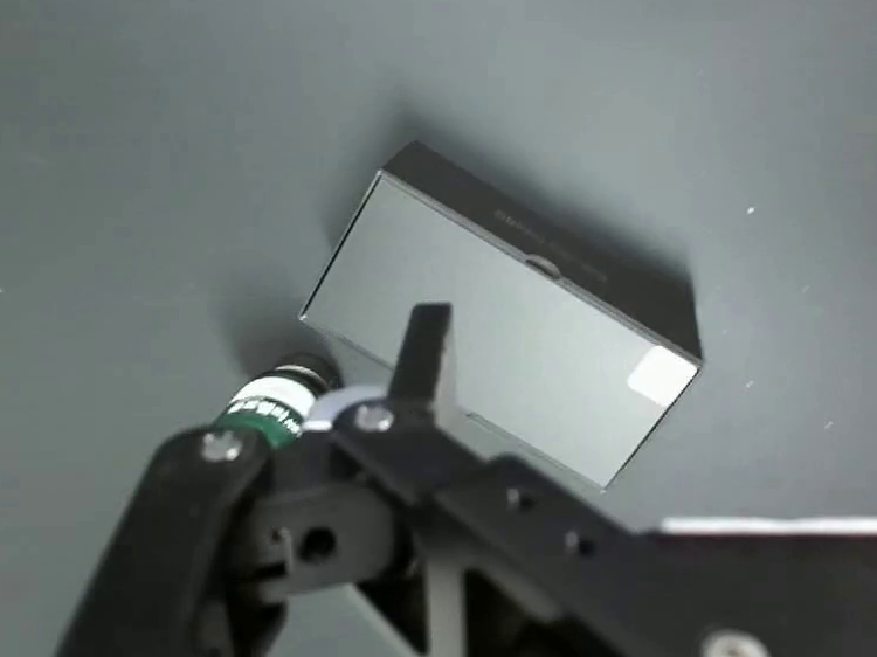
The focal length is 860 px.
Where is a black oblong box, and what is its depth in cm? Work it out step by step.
Position in the image: (491, 306)
Endpoints: (352, 218), (674, 404)
Apparent size = √((674 − 352)² + (404 − 218)²) = 372 px
Actual size ≈ 19.9 cm
Distance from the camera = focal length × actual size / apparent size = 860 × 19.9 / 372 = 46.0 cm
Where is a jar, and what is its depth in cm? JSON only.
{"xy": [264, 406], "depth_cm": 49.9}
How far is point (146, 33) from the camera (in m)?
0.513
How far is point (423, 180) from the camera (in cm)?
46.4
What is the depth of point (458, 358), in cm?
47.0
